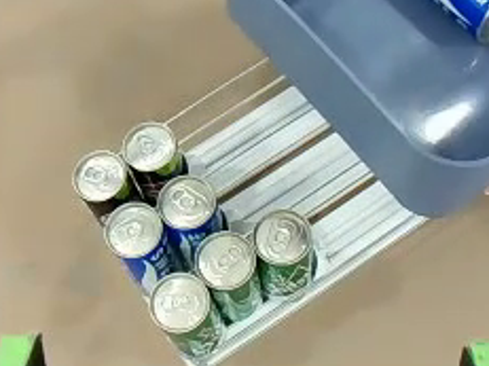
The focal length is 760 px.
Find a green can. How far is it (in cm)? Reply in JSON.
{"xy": [185, 316], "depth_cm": 62.3}
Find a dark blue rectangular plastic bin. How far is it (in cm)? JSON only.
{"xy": [435, 106], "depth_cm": 57.7}
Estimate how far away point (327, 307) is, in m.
0.753
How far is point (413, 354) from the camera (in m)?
0.723
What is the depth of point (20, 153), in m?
0.870
